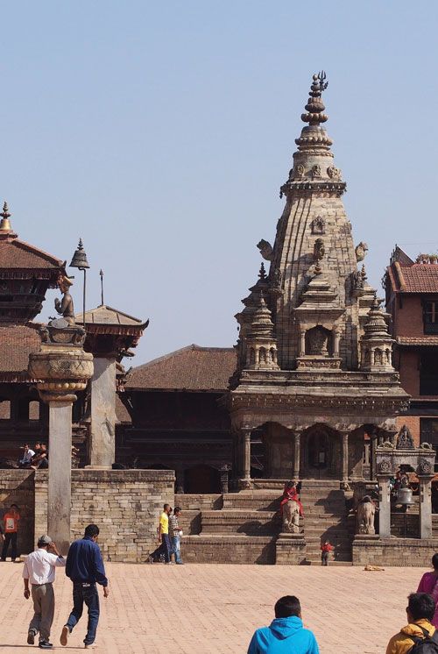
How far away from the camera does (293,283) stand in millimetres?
55312

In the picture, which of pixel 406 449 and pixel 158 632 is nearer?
pixel 158 632

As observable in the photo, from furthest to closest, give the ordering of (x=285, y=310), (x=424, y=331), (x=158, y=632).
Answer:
(x=424, y=331) → (x=285, y=310) → (x=158, y=632)

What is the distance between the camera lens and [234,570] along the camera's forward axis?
39.2 m

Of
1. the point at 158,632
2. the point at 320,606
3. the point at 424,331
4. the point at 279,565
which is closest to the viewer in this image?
the point at 158,632

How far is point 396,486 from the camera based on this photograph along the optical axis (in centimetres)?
4669

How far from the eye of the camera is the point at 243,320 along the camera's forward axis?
56.2 m

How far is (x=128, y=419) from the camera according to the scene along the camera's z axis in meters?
64.2

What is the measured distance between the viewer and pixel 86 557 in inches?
839

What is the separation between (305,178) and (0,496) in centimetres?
1990

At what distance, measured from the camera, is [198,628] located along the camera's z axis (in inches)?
979

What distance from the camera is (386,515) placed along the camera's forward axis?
43.0 meters

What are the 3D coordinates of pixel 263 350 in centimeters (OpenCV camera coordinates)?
(148, 78, 5384)

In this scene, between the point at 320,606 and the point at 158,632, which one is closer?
the point at 158,632

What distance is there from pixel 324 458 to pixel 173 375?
10.7 metres

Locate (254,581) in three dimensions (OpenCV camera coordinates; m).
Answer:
(0.77, 5.53, 35.00)

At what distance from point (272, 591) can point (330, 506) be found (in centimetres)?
1447

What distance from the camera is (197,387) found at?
61719mm

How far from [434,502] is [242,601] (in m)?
29.2

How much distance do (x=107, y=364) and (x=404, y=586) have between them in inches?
585

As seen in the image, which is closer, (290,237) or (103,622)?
(103,622)

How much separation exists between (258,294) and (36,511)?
18.0 m

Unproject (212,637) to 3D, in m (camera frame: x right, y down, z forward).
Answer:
(-0.10, 4.53, 23.52)
